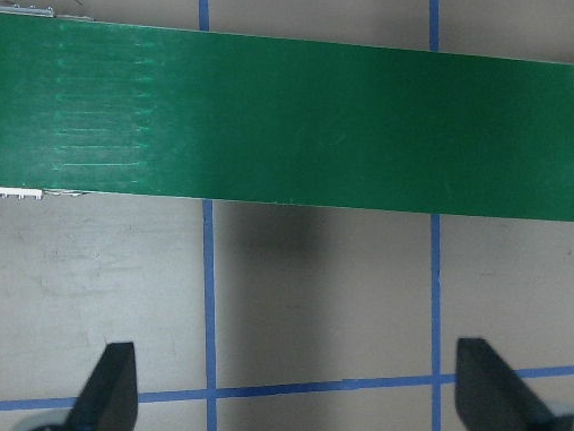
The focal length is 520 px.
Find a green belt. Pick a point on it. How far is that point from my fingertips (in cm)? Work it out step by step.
Where the fingertips would meet: at (291, 351), depth: about 16.0 cm
Green belt: at (72, 104), depth: about 45.7 cm
Forward = object depth - fingertip depth = 45.7 - 16.0 = 29.7 cm
Right of the fingertips: about -16.9 cm
Down from the fingertips: about -10.8 cm
Total distance = sqrt(forward^2 + right^2 + down^2) = sqrt(29.7^2 + (-16.9)^2 + (-10.8)^2) = 35.8 cm
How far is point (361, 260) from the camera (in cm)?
55.3
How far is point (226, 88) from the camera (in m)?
0.468
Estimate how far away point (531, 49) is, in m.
0.564
